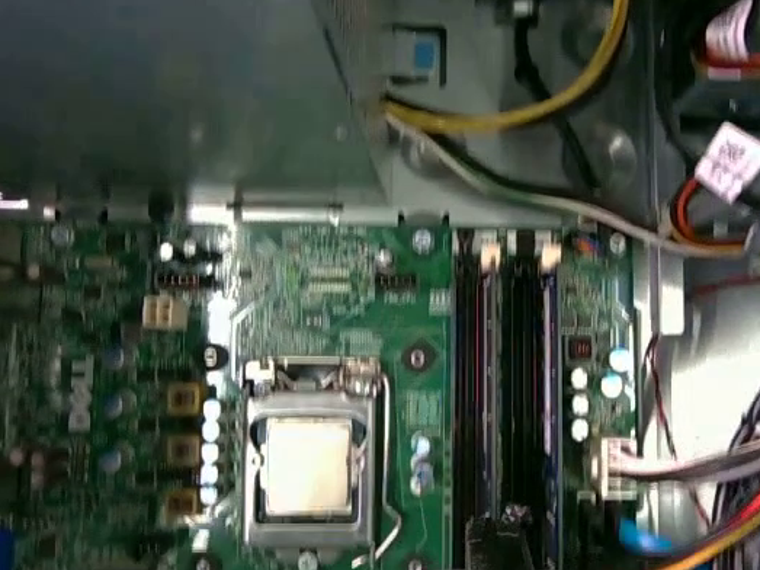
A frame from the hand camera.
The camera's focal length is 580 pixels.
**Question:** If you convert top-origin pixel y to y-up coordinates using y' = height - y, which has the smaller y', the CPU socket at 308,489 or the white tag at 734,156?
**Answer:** The CPU socket.

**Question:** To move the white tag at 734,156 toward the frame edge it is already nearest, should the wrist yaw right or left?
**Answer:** Left.

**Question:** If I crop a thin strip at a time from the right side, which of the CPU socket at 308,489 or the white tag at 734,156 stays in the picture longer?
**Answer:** The CPU socket.

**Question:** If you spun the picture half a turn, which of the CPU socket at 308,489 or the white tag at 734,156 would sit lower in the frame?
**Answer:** The white tag.

